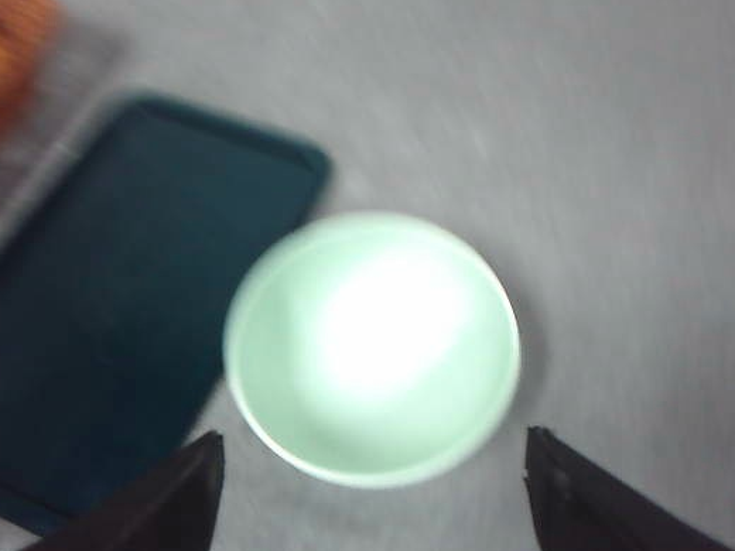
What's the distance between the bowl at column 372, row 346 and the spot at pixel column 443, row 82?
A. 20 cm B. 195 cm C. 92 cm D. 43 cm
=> A.
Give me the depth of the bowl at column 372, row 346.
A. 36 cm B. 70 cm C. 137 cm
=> A.
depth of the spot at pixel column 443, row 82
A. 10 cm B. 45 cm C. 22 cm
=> B.
